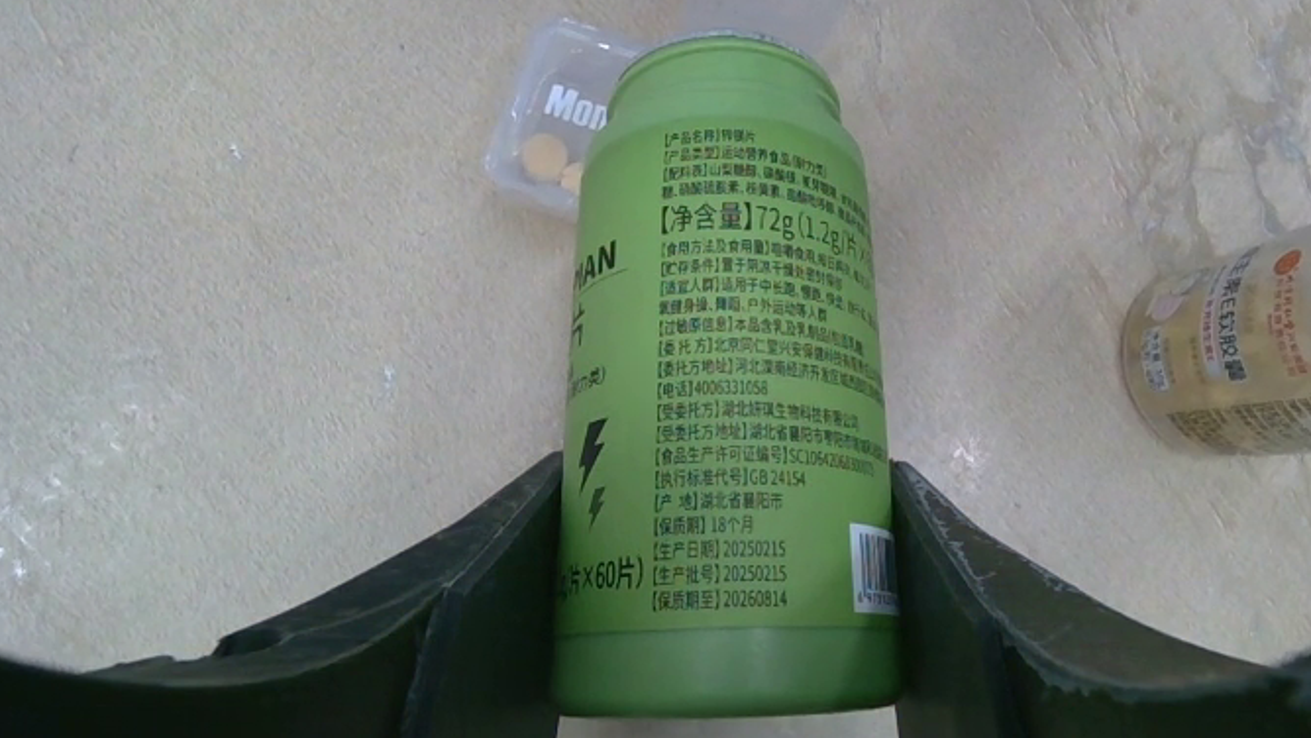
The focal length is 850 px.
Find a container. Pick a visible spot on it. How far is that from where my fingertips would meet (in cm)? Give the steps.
Where the fingertips would meet: at (734, 474), depth: about 14.8 cm
Container: at (727, 576), depth: about 10.2 cm
Forward = object depth - fingertip depth = 10.2 - 14.8 = -4.6 cm
Right of the fingertips: about 0.1 cm
Down from the fingertips: about 0.5 cm
Distance = sqrt(forward^2 + right^2 + down^2) = sqrt((-4.6)^2 + 0.1^2 + 0.5^2) = 4.6 cm
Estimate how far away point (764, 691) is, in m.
0.098
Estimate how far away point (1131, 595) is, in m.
0.210
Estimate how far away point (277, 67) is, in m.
0.184
